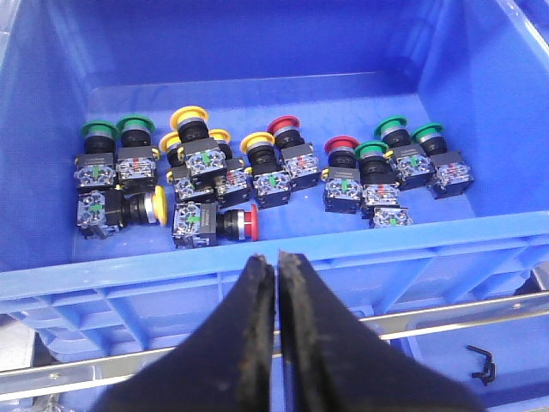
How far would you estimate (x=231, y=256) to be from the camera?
0.748 ft

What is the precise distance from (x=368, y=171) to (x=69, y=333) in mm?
297

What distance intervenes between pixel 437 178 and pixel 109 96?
37.6 cm

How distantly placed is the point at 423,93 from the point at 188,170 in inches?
12.15

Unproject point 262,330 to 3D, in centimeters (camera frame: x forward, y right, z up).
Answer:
(8.8, -0.3, -3.0)

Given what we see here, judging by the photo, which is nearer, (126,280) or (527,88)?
(126,280)

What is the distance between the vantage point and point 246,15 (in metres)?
0.45

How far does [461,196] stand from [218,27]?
12.46 inches

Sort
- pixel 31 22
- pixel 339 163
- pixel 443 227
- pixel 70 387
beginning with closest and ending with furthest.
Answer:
pixel 443 227 < pixel 70 387 < pixel 31 22 < pixel 339 163

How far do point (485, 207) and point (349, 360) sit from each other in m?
0.41

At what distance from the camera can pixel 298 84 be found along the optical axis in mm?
529

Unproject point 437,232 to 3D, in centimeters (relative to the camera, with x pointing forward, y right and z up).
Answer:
(24.5, 9.4, -2.6)

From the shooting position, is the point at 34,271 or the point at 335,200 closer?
the point at 34,271

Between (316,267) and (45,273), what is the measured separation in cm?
14.7

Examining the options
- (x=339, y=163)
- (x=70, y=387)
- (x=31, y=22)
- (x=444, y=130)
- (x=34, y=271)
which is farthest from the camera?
(x=444, y=130)

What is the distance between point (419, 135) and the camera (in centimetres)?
46.1

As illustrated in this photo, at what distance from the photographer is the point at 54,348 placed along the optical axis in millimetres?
310

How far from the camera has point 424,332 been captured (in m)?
0.36

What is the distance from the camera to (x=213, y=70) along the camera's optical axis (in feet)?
1.66

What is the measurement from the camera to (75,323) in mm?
262

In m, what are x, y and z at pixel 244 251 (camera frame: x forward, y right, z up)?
(0.231, -0.017, -0.036)

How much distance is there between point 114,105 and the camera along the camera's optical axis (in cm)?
48.6

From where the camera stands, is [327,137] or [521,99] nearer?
[521,99]
